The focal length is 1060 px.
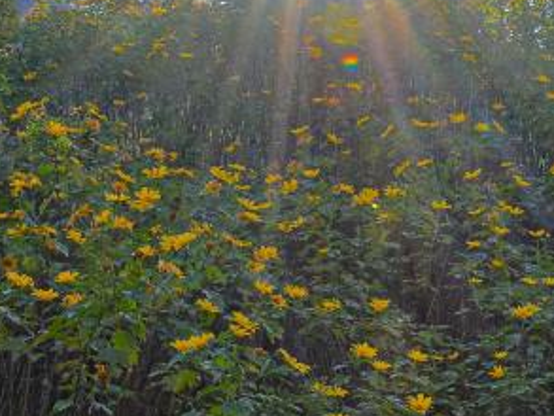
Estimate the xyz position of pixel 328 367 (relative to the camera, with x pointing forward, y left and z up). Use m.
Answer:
(3.74, -0.18, -0.57)

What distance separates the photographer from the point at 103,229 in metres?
3.54

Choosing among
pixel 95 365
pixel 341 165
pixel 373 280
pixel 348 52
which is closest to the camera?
pixel 95 365

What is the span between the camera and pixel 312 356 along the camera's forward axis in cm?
380

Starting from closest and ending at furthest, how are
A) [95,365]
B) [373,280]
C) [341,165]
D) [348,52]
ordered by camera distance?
[95,365]
[373,280]
[341,165]
[348,52]

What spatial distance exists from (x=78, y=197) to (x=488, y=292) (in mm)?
1594

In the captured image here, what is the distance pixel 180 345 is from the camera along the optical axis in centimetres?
279

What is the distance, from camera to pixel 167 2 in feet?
23.8

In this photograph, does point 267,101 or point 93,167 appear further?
point 267,101

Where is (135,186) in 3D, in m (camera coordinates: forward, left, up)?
(4.52, 0.59, 0.09)

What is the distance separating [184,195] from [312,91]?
2233 millimetres

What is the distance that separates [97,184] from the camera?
401 cm

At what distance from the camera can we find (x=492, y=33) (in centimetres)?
704

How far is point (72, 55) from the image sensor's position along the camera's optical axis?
6.57 m

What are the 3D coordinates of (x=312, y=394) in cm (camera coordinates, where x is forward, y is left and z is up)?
(306, -10, -54)

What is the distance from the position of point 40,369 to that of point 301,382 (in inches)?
32.9

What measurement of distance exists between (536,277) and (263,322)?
1447 millimetres

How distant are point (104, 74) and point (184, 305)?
11.5 ft

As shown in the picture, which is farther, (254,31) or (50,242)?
(254,31)

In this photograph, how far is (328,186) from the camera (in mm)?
4933

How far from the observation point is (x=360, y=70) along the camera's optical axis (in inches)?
254

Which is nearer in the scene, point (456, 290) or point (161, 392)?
point (161, 392)

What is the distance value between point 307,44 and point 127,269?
373 centimetres
